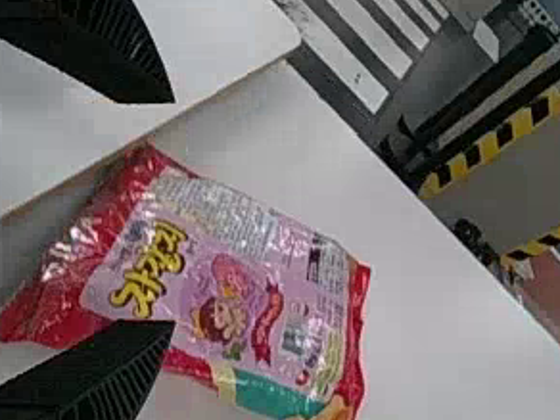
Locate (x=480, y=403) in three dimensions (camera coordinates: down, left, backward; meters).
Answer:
(0.227, -0.233, -0.462)

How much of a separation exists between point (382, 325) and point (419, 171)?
1099mm

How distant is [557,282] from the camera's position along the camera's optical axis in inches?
103.17

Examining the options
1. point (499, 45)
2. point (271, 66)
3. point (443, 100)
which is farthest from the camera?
point (499, 45)

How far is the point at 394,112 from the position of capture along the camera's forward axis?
2.56 m

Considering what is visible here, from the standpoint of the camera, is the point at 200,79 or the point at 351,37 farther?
the point at 351,37

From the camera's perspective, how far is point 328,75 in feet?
7.47

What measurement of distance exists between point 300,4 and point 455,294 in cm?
240.1

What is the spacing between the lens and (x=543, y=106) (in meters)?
1.81

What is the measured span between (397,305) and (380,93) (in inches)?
91.96

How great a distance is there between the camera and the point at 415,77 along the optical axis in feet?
10.40

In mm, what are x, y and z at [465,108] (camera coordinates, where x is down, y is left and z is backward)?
(-504, -915, -1972)

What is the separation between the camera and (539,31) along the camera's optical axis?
6.638 feet

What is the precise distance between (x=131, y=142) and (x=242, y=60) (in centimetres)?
18.4

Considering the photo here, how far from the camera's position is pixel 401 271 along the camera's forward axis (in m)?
0.48

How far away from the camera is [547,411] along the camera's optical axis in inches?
20.77
